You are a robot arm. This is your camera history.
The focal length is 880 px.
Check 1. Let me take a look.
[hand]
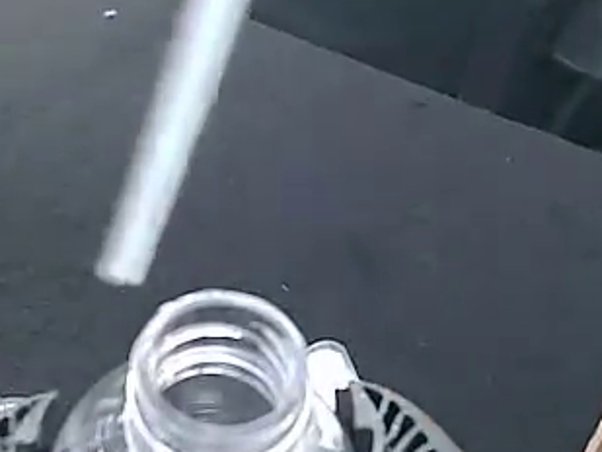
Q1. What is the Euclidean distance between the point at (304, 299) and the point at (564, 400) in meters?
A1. 0.098 meters

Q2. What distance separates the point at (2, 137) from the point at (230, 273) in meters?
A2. 0.116 meters

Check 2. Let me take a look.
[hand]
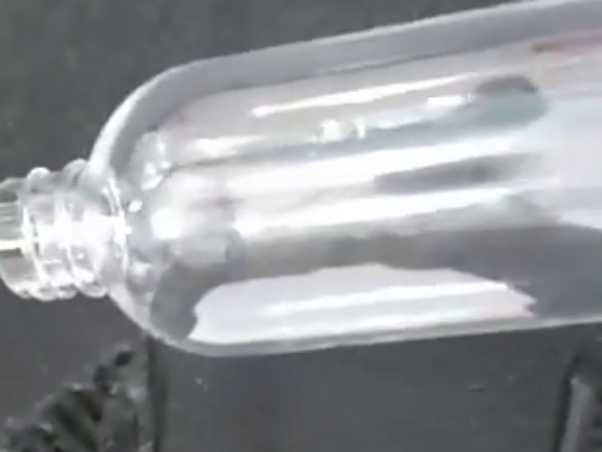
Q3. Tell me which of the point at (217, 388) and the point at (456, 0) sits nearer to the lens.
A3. the point at (456, 0)

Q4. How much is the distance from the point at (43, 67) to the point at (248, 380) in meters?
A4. 0.068 meters

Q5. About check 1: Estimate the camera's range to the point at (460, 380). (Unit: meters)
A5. 0.316 meters

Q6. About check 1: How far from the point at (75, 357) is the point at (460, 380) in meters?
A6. 0.134 meters

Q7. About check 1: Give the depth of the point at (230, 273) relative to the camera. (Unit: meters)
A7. 0.333 meters

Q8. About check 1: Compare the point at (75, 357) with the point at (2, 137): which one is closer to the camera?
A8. the point at (75, 357)

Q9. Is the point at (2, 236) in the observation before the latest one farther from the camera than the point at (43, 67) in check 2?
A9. yes

